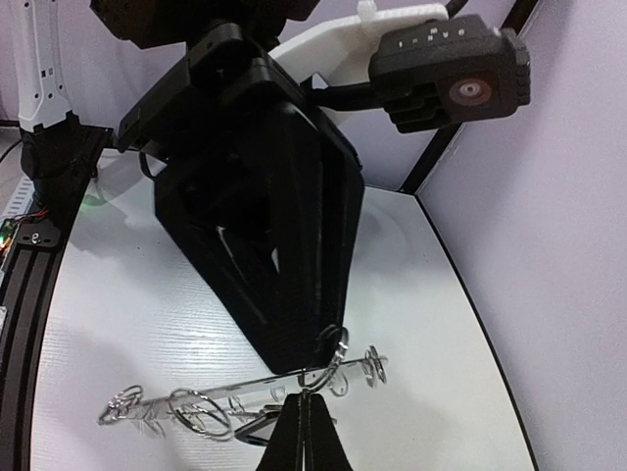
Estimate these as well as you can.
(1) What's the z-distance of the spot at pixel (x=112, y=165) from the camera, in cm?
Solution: 51.2 centimetres
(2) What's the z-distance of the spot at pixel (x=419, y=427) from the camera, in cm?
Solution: 39.2 centimetres
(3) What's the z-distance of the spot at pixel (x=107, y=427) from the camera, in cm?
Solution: 26.8 centimetres
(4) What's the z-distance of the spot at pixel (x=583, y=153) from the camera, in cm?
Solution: 43.1 centimetres
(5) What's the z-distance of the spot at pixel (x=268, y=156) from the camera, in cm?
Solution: 9.9 centimetres
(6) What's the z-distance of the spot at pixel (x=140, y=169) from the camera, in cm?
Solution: 52.9 centimetres
